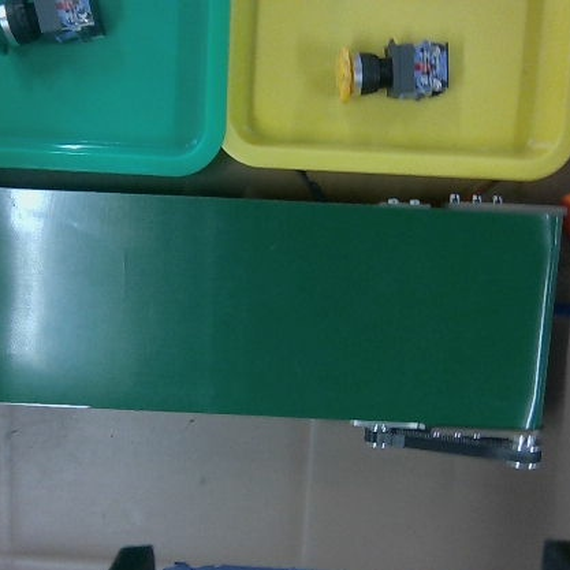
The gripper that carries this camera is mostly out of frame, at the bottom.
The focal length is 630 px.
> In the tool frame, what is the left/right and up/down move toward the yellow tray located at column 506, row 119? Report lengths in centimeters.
Right by 14cm; up by 19cm
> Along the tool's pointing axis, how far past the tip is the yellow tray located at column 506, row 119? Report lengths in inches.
13in
